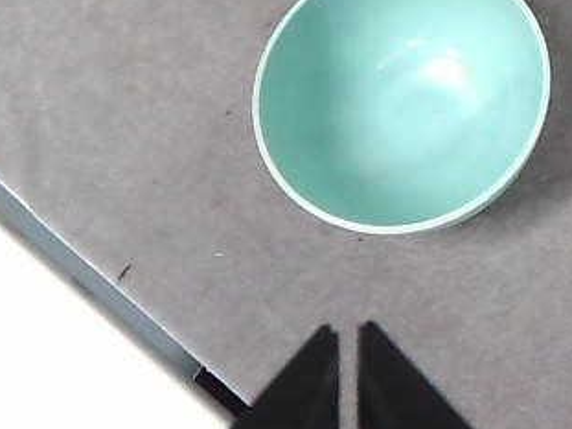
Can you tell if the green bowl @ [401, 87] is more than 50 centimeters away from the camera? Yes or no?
no
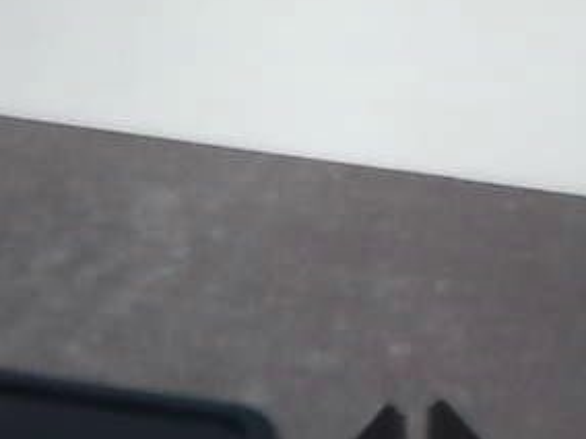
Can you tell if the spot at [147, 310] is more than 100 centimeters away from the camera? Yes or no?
no
